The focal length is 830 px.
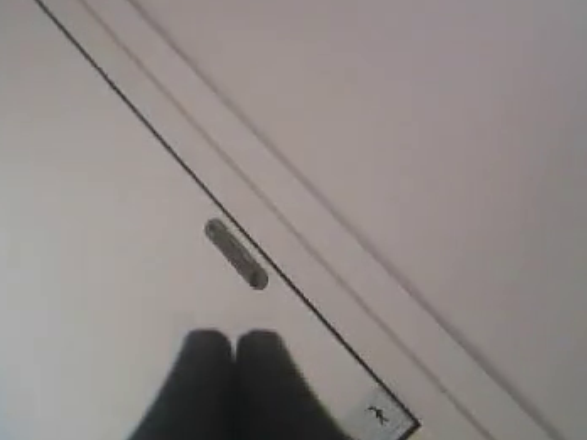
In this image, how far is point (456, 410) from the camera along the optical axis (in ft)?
2.57

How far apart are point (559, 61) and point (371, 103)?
0.18 metres

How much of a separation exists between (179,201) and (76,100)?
195 millimetres

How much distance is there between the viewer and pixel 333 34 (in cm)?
86.6

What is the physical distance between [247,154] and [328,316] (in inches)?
7.56

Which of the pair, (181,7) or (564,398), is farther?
(181,7)

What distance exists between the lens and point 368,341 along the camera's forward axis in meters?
0.81

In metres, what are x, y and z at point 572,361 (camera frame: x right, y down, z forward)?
(0.239, 0.121, 0.757)

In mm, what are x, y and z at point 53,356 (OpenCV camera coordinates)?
(-279, 159, 960)

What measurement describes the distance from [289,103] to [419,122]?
5.50 inches

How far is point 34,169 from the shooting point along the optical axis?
993mm

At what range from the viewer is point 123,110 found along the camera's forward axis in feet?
3.10

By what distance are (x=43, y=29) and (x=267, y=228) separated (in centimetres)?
40.0

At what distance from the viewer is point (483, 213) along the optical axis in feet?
2.61

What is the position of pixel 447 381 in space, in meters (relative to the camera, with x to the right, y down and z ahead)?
(0.139, 0.147, 0.788)

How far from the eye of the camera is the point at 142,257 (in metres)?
0.92

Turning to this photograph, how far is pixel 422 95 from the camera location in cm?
82.6

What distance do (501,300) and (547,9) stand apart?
0.899 ft

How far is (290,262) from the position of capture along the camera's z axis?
2.793ft
